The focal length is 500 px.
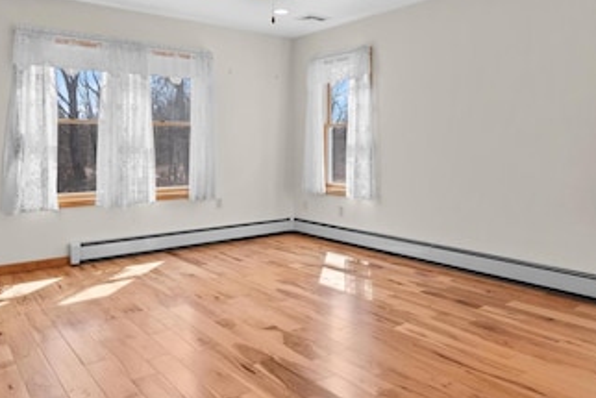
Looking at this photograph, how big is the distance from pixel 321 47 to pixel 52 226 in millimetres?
3548

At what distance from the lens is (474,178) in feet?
14.7

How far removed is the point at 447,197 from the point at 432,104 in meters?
0.91

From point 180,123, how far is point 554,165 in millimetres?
3899

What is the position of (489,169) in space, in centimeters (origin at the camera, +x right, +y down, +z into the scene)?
(170, -28, 434)

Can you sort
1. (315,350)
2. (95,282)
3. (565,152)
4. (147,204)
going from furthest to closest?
(147,204), (95,282), (565,152), (315,350)

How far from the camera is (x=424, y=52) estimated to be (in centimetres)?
479

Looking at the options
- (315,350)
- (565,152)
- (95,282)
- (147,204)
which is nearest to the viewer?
(315,350)

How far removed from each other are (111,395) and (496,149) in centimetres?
340

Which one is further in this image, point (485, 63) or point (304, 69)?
point (304, 69)

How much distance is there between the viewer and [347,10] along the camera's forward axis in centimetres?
515

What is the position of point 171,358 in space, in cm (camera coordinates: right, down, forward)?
(-68, 85, 292)

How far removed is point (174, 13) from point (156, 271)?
2717 millimetres

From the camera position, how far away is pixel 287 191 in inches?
263

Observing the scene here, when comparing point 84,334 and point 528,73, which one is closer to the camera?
point 84,334

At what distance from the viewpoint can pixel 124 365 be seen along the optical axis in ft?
9.33

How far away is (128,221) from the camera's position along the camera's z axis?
17.9 feet

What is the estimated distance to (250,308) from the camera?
372 centimetres

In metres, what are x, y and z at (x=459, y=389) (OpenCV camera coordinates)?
(0.78, 0.89, 2.47)

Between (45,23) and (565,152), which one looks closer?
(565,152)

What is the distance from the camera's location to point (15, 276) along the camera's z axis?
4733mm

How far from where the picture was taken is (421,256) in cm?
499

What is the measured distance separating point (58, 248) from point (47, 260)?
13 centimetres
